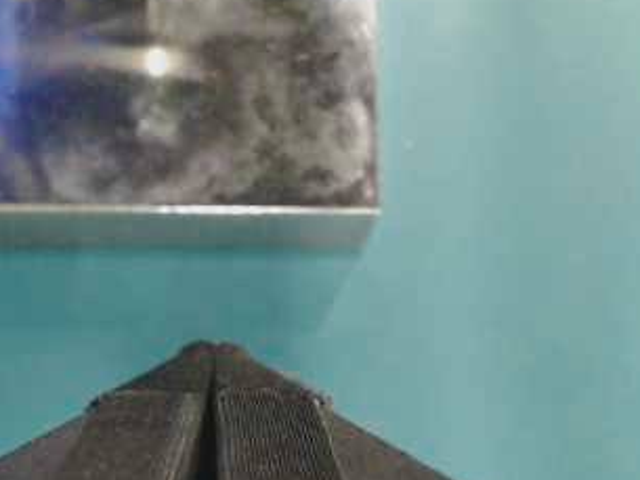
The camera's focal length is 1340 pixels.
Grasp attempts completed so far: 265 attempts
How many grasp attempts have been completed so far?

A total of 265 grasp attempts have been completed so far.

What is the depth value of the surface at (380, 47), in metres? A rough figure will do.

0.28 m.

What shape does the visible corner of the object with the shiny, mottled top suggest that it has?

Rectangular

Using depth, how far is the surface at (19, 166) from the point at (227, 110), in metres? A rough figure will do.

0.04 m.

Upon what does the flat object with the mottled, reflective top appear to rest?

A teal surface

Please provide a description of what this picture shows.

The picture shows a dark gripper with two ridged fingers pointing towards a flat object with a shiny, mottled grey top and a pale edge, set against a teal surface.

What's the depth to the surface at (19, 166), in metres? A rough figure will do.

0.24 m.

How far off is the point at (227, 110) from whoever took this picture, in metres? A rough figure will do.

0.25 m.

